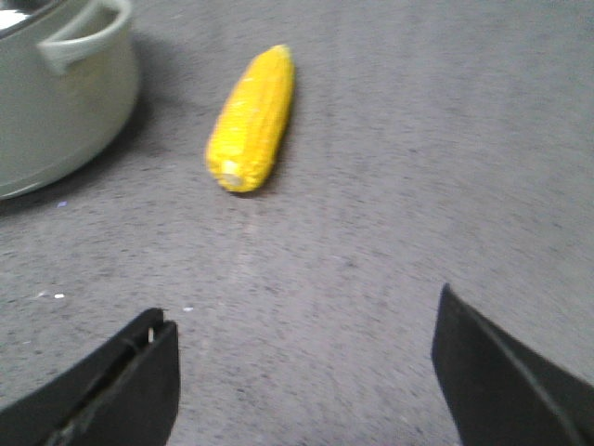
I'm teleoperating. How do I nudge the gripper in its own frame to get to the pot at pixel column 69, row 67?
Left: 0.154 m; up: 0.053 m; forward: 0.221 m
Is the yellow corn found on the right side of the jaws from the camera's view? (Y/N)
N
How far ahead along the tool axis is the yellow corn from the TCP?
0.260 m
